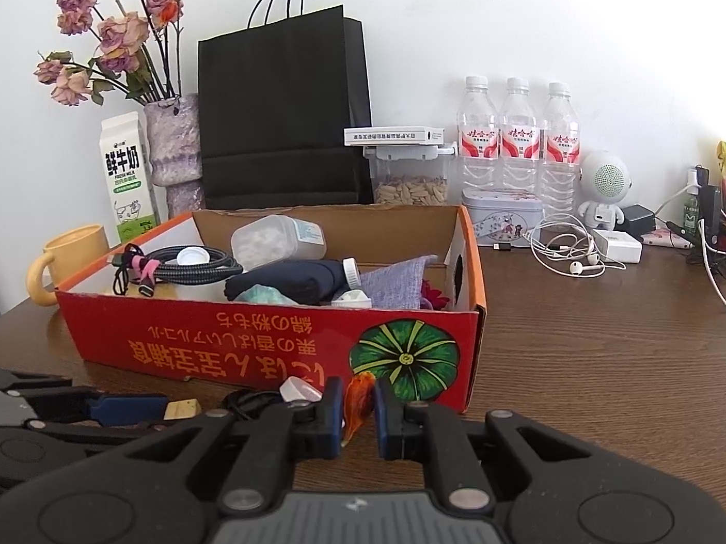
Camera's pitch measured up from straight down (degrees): 67
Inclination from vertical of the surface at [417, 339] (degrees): 2
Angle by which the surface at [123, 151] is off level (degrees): 86
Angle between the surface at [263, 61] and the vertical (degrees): 5
